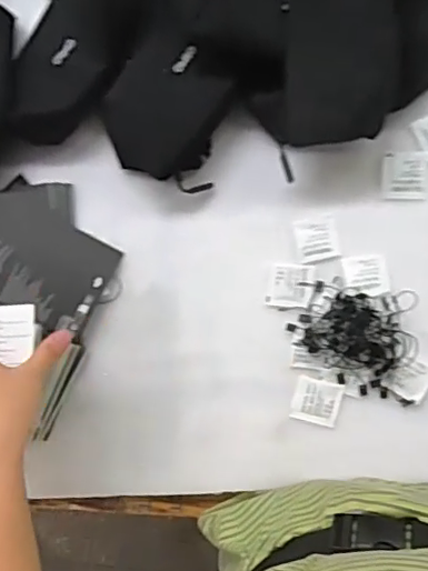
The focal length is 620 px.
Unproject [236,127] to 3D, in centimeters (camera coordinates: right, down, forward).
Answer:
(2.4, -13.9, 62.6)

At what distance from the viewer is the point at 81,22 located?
0.667 m

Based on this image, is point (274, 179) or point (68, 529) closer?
point (274, 179)

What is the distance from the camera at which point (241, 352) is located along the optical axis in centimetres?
57.6

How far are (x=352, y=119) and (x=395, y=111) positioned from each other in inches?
2.87

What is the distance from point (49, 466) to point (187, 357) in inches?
6.71

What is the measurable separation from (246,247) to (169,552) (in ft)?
3.244

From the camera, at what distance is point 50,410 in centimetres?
60.1

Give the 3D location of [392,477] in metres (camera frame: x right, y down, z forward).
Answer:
(0.159, 0.170, 0.518)

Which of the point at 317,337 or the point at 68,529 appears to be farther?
the point at 68,529

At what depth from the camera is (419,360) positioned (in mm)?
527

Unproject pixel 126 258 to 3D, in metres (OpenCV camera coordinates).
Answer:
(-0.082, -0.020, 0.631)

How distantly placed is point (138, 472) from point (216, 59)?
0.381 metres

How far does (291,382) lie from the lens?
556 millimetres

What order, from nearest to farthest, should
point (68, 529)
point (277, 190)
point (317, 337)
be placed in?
1. point (317, 337)
2. point (277, 190)
3. point (68, 529)

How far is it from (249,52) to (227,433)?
340 mm

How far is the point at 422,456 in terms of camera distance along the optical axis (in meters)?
0.516

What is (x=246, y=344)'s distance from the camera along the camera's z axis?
22.70 inches

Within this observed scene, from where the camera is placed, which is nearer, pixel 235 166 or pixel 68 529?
pixel 235 166

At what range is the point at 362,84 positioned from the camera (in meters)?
0.533

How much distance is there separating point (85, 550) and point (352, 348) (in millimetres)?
1031

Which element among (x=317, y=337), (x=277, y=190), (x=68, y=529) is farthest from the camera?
(x=68, y=529)

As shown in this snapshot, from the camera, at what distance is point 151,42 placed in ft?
2.066
